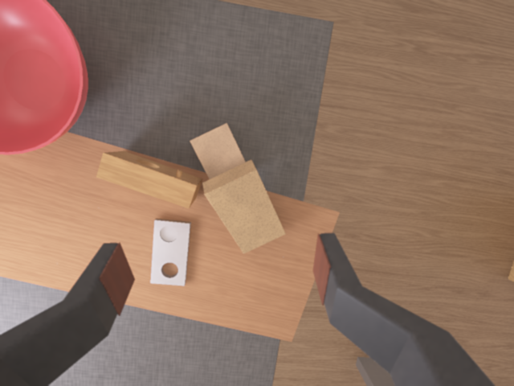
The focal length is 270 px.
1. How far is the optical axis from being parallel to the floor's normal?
approx. 12°
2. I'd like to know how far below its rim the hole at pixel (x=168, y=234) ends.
approx. 0.3 cm
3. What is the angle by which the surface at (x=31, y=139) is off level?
approx. 55°
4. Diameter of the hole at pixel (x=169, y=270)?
approx. 2.7 cm
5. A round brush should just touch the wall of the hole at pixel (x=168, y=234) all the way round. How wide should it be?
approx. 2.7 cm
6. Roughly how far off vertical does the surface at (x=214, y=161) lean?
approx. 90°
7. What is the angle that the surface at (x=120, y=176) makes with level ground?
approx. 0°
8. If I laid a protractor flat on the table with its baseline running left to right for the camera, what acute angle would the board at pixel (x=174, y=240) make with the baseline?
approx. 83°
